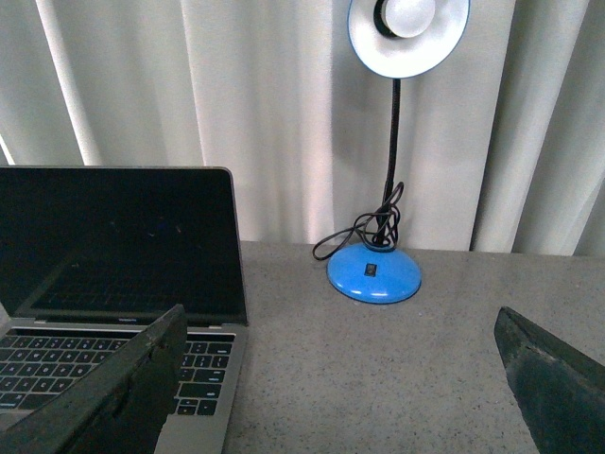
Please identify which of pixel (x=98, y=29) and pixel (x=148, y=114) is nearest the camera. pixel (x=98, y=29)
Which is nearer in depth, pixel (x=470, y=56) or pixel (x=360, y=186)? pixel (x=470, y=56)
Straight-line distance, pixel (x=506, y=207) to pixel (x=207, y=354)? In cm, please. 48.5
Quick one: depth of pixel (x=207, y=354)? In cm, please. 42.7
Need to know if pixel (x=506, y=207) is further from the camera than pixel (x=590, y=421). Reply YES or NO. YES
